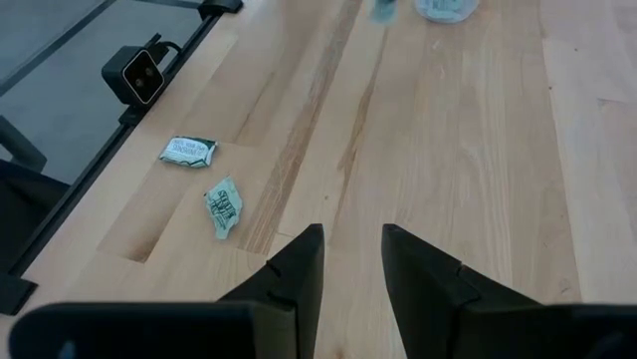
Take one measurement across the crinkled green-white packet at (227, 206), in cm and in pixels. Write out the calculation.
Physical span ≈ 2.9 cm
Endpoints: (209, 213), (242, 202)
Span in pixels = √((242 − 209)² + (213 − 202)²) = 35 px
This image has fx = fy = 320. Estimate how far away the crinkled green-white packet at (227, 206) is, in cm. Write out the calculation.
Depth = focal length × physical span ÷ span in pixels = 320 × 2.9 ÷ 35 = 26.5 cm
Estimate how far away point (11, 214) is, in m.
0.543
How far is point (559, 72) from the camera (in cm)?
36.6
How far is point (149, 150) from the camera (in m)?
0.318
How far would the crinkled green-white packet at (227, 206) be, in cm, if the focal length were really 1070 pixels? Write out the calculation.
Depth = focal length × physical span ÷ span in pixels = 1070 × 2.9 ÷ 35 = 88.7 cm
